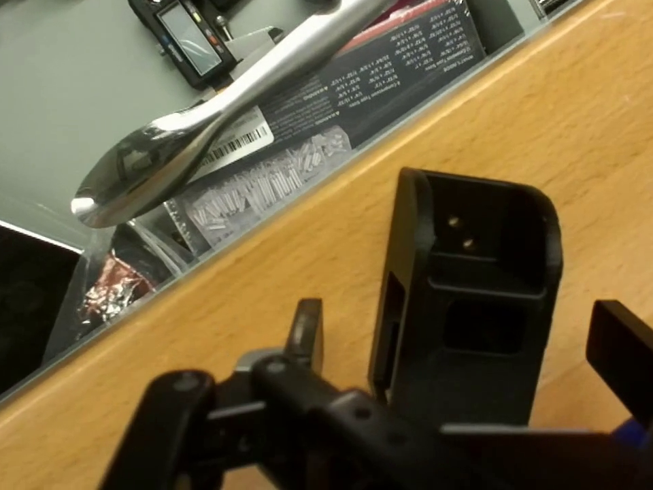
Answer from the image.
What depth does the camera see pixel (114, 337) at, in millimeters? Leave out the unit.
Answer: 185
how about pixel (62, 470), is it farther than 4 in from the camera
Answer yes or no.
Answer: Yes.
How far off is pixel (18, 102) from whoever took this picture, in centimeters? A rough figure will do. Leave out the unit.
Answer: 31
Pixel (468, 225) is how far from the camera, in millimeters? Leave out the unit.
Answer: 158
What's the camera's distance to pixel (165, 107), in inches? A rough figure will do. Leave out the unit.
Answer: 12
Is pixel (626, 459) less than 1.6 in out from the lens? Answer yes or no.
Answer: No.
